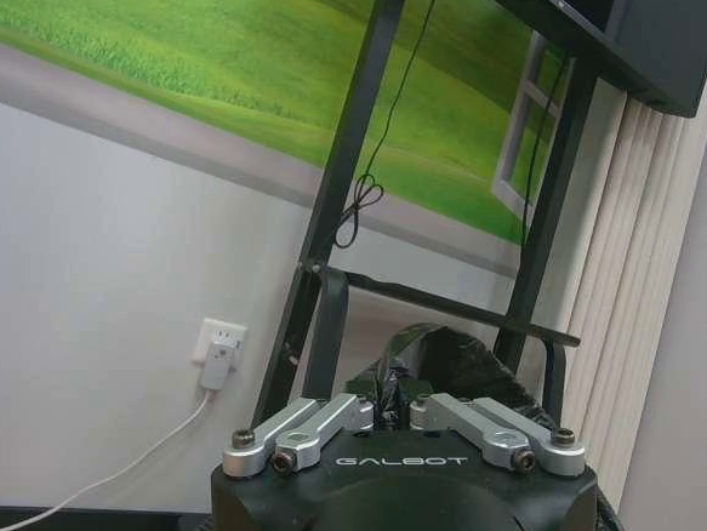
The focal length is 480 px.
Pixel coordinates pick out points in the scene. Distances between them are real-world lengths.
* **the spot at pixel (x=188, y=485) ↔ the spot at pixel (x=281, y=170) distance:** 63.3 centimetres
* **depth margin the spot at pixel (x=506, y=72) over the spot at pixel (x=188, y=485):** 23.7 centimetres
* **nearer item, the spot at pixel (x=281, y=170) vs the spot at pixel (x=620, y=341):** the spot at pixel (x=281, y=170)
